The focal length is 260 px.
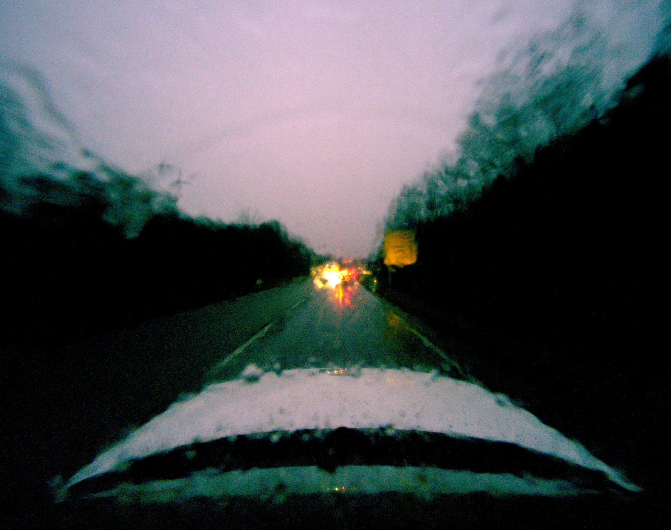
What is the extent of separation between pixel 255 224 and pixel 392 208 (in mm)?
22917

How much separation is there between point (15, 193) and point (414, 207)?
66.0ft

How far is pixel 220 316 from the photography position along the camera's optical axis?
9.10 m

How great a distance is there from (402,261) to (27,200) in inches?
757

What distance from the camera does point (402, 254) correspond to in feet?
64.4

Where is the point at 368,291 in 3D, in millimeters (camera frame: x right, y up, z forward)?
(2577, -1991, 19939)

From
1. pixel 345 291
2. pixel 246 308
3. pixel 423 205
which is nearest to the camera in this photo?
pixel 246 308

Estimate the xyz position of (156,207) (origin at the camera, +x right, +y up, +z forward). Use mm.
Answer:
(-11112, 3513, 16566)

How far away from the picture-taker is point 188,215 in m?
22.1

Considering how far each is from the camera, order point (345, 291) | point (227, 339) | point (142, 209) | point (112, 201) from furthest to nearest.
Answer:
point (345, 291) > point (142, 209) > point (112, 201) > point (227, 339)

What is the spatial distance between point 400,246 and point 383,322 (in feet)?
18.8

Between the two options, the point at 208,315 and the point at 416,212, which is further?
the point at 416,212

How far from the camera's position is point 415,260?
64.0 ft

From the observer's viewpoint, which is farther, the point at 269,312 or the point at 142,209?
the point at 142,209

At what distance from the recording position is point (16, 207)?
997cm

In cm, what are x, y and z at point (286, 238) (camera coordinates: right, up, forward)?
(-1005, 549, 5554)

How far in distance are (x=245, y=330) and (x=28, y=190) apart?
10.9m

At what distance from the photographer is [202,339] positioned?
236 inches

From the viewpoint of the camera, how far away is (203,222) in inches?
864

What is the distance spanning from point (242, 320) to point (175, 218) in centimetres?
1379

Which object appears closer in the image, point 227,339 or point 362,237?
point 227,339

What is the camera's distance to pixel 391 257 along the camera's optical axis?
64.5 feet

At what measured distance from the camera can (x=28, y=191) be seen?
10175mm
